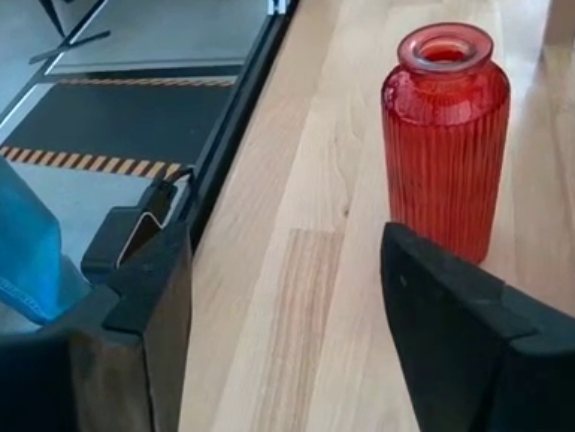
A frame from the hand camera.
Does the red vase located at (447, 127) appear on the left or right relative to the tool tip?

right

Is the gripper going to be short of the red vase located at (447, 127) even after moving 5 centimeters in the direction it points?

yes

